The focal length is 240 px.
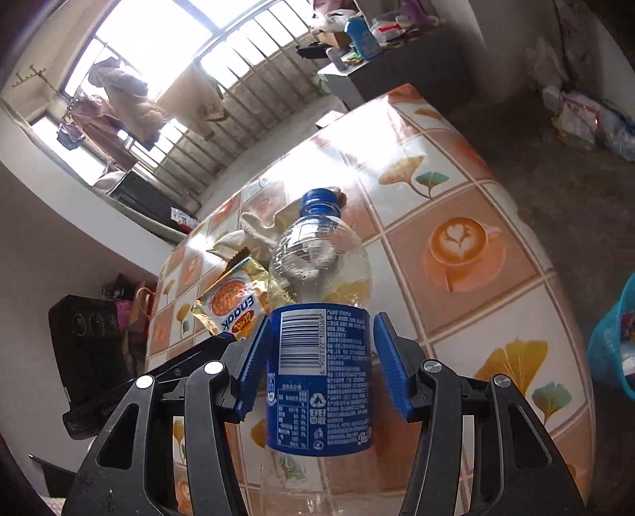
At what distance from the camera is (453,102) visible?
84.6 cm

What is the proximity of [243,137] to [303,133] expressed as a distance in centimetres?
81.5

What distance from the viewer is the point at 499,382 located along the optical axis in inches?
2.57

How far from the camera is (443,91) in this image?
2.618ft

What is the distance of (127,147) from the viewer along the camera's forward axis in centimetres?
159.1

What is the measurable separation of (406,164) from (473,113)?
1.00 m

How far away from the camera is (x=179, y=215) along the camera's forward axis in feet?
5.32

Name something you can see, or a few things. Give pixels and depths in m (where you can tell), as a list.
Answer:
- empty Pepsi bottle (319,376): 0.113 m
- blue basket (611,345)

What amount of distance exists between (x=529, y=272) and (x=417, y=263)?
0.298 ft

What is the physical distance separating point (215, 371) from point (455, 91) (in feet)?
4.20

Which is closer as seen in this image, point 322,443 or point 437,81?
point 322,443

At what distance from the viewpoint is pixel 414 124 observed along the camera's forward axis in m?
0.26

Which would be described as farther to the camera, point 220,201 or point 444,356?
point 220,201

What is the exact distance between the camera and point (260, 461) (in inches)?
6.82

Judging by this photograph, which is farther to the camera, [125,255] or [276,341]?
[125,255]

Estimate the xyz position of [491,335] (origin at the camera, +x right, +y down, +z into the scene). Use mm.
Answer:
(111, 48, 129)

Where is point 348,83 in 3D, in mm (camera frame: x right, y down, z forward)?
(97, -673, 747)

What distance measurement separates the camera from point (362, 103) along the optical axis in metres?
0.81
